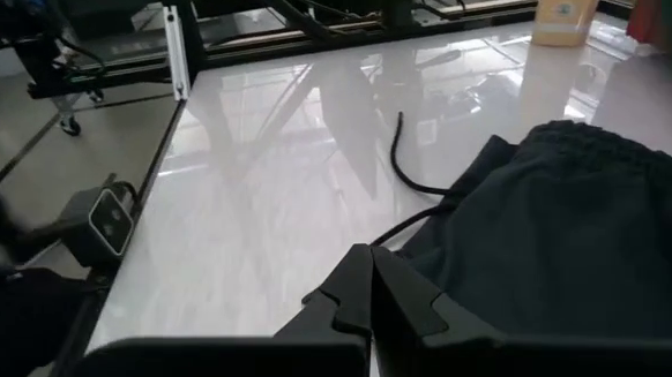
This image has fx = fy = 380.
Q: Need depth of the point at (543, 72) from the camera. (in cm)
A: 50.0
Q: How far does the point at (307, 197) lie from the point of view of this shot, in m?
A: 0.338
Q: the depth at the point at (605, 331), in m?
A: 0.207
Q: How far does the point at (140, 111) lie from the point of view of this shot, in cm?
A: 261.8
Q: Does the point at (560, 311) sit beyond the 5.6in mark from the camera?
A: Yes
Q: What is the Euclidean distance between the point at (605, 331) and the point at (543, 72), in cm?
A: 39.6
